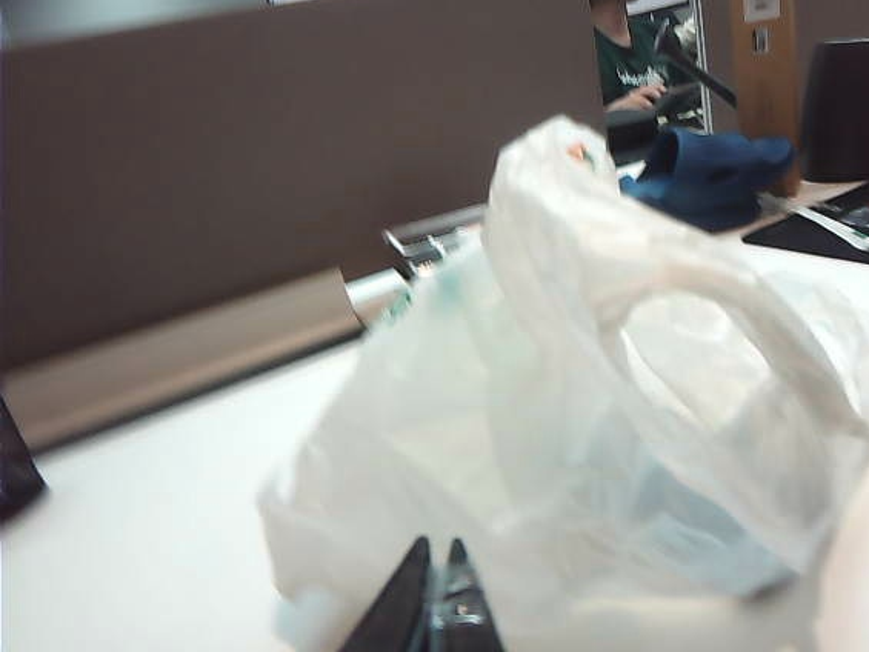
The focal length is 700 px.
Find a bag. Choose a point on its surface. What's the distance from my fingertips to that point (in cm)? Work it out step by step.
Where the fingertips would meet: pixel (437, 564), depth ≈ 9.5 cm
Bag: pixel (634, 414), depth ≈ 23.9 cm
Ahead = object depth − fingertip depth = 23.9 − 9.5 = 14.4 cm
Right of the fingertips ≈ 5.3 cm
Down from the fingertips ≈ 0.6 cm
Total distance = √(ahead² + right² + down²) = √(14.4² + 5.3² + 0.6²) = 15.4 cm
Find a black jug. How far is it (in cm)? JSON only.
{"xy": [859, 136], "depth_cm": 88.7}
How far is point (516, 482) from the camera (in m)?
0.299
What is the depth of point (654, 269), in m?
0.189
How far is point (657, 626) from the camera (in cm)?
31.2
